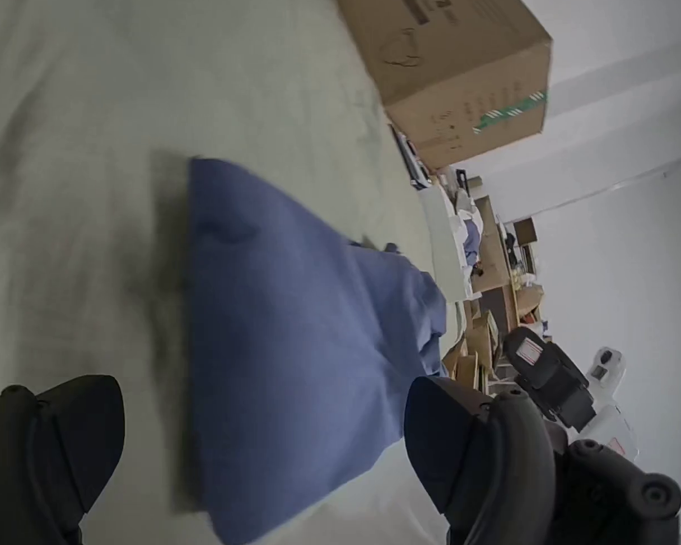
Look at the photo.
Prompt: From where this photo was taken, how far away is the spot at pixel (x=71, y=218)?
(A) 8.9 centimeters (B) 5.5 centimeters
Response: A

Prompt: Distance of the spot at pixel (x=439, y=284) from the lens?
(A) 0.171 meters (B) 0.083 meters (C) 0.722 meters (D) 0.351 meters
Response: C

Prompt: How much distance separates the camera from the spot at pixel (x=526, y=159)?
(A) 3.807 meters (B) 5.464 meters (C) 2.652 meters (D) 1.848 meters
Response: C

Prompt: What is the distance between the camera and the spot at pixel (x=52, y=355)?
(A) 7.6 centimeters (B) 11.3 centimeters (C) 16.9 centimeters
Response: A

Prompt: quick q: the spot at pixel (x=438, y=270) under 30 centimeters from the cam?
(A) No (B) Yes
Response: A

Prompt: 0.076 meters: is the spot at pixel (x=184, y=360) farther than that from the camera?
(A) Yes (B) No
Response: A

